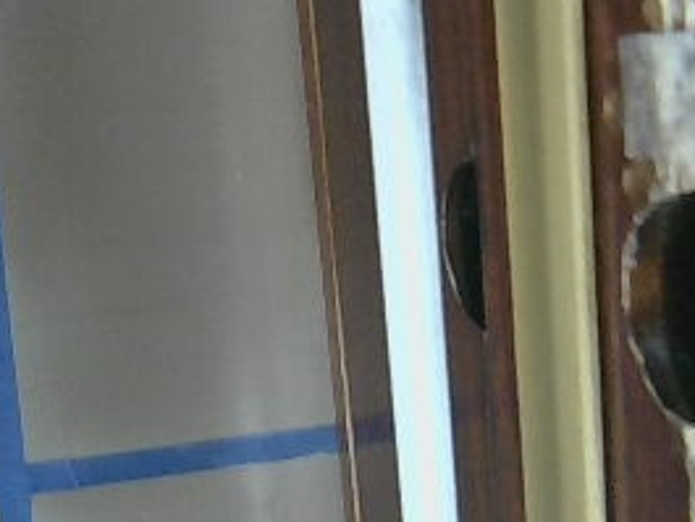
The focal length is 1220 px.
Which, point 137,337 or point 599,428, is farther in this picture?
point 137,337

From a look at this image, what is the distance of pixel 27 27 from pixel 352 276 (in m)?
0.121

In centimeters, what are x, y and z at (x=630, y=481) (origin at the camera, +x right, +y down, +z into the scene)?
(5.1, 4.0, 22.5)

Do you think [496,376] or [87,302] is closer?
[496,376]

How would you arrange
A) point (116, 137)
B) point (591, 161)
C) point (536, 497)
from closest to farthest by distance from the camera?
point (591, 161) < point (536, 497) < point (116, 137)

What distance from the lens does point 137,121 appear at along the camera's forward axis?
0.367 meters

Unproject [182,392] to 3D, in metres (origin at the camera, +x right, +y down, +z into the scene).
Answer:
(-0.052, 0.042, 0.382)

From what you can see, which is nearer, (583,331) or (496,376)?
(583,331)

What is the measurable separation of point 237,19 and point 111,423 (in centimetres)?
13.1

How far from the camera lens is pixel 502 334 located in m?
0.255

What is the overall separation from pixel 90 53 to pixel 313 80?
0.222 ft

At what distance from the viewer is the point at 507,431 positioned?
0.255 m

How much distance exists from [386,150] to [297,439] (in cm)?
18.7

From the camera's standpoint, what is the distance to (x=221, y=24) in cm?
37.2

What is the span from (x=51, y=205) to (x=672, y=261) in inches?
8.23

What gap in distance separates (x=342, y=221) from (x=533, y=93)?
144mm

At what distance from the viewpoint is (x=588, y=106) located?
0.220 meters

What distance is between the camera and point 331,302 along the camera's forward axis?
0.388 m

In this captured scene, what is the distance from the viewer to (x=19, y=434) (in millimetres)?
366

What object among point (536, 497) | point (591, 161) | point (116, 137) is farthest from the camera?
point (116, 137)

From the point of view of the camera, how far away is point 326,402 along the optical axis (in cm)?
40.0

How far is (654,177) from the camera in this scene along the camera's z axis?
207 mm

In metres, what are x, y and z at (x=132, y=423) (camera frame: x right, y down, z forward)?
(-0.068, 0.051, 0.378)
